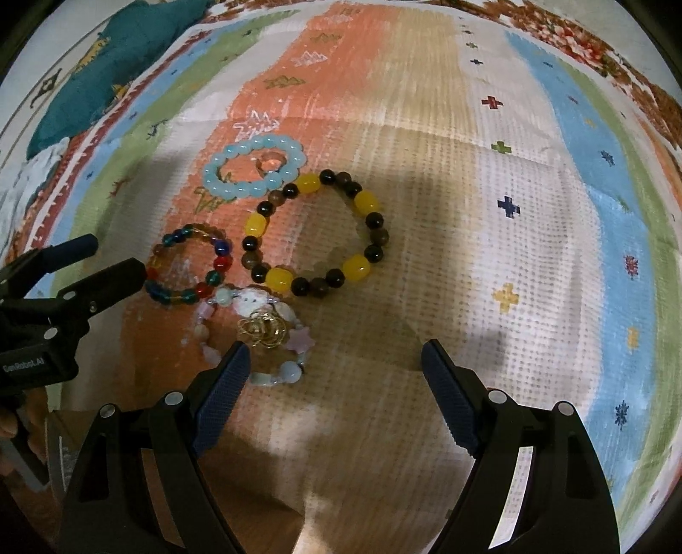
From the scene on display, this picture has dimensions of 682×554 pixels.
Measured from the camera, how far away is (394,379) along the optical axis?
0.12 metres

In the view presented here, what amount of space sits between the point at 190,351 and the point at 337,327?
0.09m

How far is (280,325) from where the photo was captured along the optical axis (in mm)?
128

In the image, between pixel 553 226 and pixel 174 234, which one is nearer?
pixel 553 226

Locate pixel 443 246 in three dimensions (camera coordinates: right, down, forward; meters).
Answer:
(0.056, -0.018, 0.133)

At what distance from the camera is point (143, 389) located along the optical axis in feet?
0.40

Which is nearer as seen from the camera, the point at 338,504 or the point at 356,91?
the point at 338,504

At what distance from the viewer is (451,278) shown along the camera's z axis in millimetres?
127

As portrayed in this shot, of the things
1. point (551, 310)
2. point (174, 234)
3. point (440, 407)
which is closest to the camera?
point (440, 407)

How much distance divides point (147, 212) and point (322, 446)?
20.7cm

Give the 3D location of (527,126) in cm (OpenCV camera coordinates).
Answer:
(16.2, -13.3, 15.4)

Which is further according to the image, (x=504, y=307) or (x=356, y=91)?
(x=356, y=91)

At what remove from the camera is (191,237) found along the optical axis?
0.15 metres

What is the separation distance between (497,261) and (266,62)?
316 mm

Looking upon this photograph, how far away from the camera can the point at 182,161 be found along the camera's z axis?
0.18 meters

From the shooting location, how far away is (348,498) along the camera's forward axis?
9.7cm

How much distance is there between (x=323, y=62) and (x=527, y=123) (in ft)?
0.69

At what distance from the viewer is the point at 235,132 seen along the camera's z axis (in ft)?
0.59

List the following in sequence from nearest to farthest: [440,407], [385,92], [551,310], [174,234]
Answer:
[440,407]
[551,310]
[174,234]
[385,92]

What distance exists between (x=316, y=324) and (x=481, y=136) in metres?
0.18

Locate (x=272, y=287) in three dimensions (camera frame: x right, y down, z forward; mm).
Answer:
(-35, 4, 134)

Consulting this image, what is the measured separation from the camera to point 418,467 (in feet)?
0.32

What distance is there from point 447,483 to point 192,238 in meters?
0.21
